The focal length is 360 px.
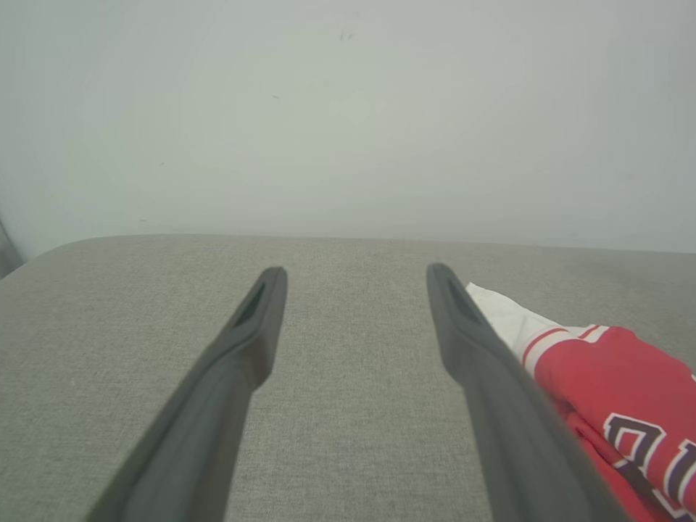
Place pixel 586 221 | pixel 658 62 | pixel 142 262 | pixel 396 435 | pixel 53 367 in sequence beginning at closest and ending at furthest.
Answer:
pixel 396 435 → pixel 53 367 → pixel 142 262 → pixel 658 62 → pixel 586 221

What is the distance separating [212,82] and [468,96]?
1.355 feet

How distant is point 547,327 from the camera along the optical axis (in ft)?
0.895

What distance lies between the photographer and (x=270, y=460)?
9.21 inches

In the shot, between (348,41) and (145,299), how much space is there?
0.454m

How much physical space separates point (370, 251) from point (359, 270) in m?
0.053

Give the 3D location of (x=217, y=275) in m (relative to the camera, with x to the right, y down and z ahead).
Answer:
(-0.146, 0.015, 0.411)

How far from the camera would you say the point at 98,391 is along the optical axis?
0.278m

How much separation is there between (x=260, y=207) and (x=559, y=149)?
0.556 meters

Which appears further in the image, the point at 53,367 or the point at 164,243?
the point at 164,243

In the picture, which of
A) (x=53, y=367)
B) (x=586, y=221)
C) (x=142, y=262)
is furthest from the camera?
(x=586, y=221)

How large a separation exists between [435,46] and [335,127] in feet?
0.660

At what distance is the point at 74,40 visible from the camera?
0.537m

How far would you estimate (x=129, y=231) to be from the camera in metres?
0.712

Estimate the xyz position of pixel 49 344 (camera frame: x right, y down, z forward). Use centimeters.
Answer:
(-26.2, 7.4, 32.2)

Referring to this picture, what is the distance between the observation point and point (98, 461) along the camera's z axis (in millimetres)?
234

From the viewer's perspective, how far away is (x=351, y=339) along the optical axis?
321 mm

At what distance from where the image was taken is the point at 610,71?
0.530 m

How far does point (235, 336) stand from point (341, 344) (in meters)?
0.244

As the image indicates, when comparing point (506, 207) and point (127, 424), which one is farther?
point (506, 207)

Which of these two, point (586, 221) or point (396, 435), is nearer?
point (396, 435)

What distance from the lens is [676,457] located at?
15.8 centimetres

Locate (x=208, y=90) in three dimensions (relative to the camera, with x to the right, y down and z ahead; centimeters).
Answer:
(-22.3, -27.4, 57.1)
